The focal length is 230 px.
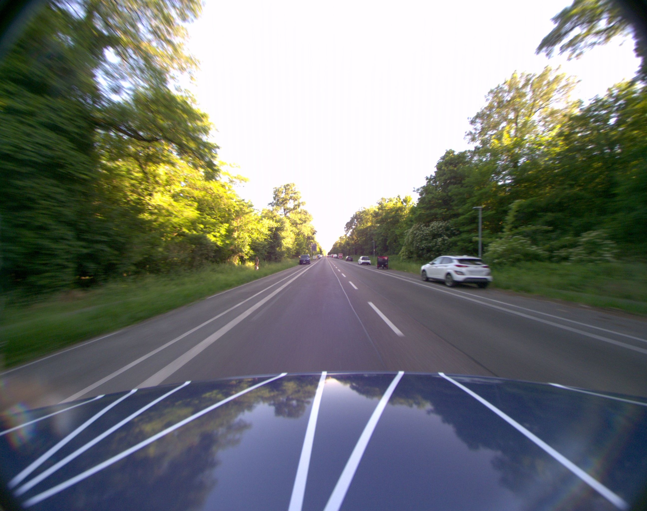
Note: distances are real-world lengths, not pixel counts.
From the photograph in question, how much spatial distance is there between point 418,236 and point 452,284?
17.4 m

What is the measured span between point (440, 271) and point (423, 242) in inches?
616

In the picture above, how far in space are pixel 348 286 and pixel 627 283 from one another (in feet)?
38.8

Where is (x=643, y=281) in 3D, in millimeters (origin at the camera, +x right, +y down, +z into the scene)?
(12765, 943, 9105)

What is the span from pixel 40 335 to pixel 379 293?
958 centimetres

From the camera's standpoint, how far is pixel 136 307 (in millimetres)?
7234

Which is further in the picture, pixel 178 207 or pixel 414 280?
pixel 178 207

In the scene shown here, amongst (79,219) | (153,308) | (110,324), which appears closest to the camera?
(110,324)

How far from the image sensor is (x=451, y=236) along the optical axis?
2628cm

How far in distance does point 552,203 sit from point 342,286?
20.8m

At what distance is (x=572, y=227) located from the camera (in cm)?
1777

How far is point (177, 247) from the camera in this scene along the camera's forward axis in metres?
16.7

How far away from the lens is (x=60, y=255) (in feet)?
27.4

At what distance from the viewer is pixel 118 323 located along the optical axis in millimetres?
5955

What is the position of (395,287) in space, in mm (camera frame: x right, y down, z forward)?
(3593, 1493, 11637)

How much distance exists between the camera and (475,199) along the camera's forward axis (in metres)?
21.5

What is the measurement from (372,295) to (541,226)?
1944 centimetres

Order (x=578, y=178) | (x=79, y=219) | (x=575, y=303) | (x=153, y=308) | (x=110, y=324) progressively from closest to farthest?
(x=110, y=324), (x=153, y=308), (x=575, y=303), (x=79, y=219), (x=578, y=178)

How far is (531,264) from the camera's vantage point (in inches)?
580

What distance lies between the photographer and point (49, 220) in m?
8.39

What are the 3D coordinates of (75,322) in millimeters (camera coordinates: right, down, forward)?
(-5971, 1548, 5450)

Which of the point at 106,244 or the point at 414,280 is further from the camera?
the point at 414,280

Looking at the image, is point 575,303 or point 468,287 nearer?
point 575,303
